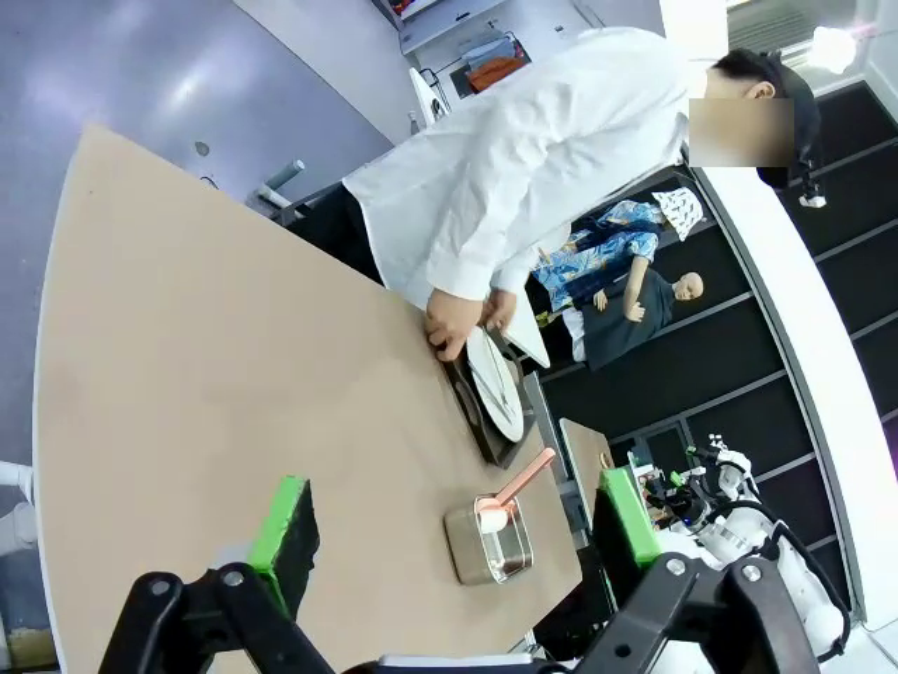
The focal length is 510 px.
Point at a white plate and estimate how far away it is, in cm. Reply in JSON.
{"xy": [503, 420], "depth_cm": 98.8}
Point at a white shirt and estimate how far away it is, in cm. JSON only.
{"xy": [463, 204], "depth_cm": 75.5}
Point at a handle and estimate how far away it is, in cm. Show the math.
Position in the image: (547, 455)
Opposite edges: (499, 501), (553, 450)
Apparent span = √((553 - 499)² + (501 - 450)²) = 74 px
Actual span ≈ 10.7 cm
Depth = focal length · actual span / apparent span = 510 · 10.7 / 74 = 73.7 cm
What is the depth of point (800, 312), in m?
2.616
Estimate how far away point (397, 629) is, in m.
0.488
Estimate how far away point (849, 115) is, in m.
2.508
